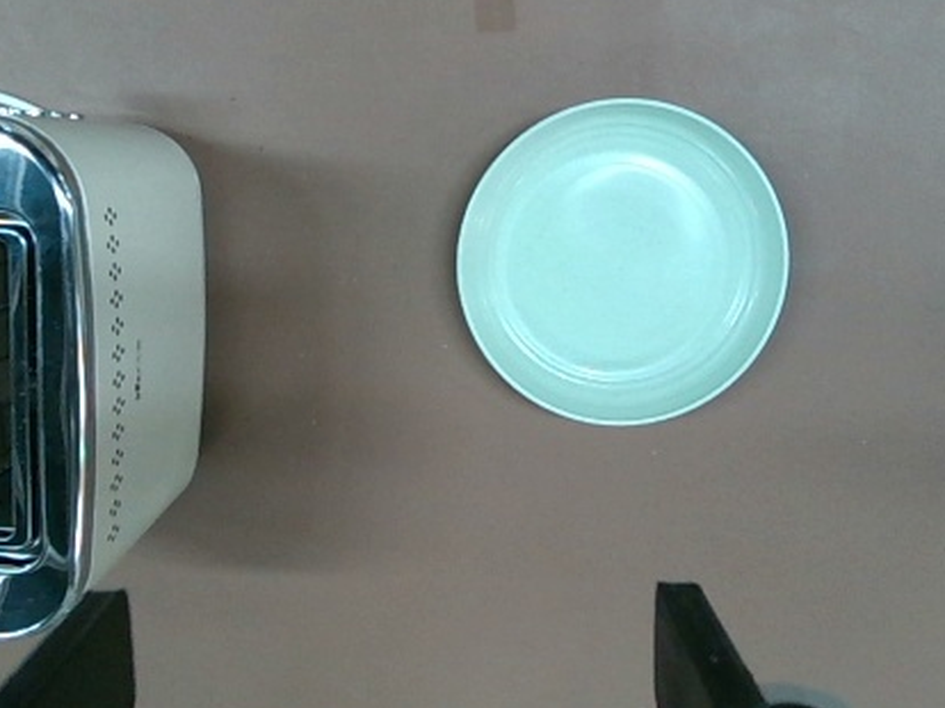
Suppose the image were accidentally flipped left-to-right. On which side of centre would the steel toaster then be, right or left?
right

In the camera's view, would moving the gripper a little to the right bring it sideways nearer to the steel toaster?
no

